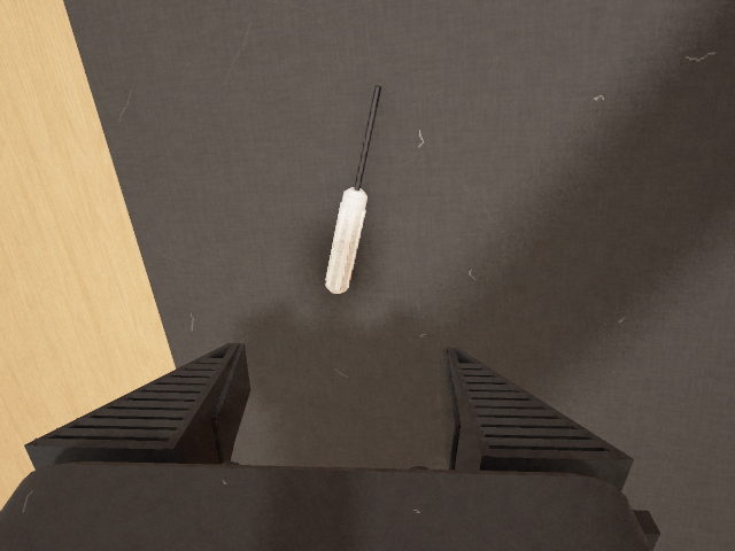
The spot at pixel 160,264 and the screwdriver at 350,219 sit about 14.9 cm from each other.
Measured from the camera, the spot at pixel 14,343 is 186.1 cm away.
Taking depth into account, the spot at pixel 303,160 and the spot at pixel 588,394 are 21.7 cm apart.
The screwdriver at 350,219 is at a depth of 28.5 cm.
